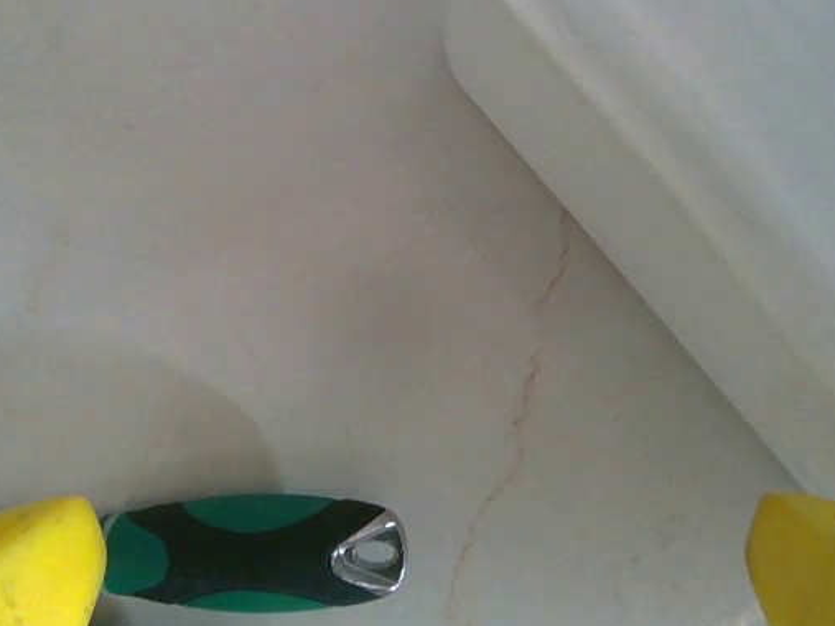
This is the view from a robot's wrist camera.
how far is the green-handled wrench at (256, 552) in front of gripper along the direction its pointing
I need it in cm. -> 2.6 cm
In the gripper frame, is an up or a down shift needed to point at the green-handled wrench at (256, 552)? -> Down
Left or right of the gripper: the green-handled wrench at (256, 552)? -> Left
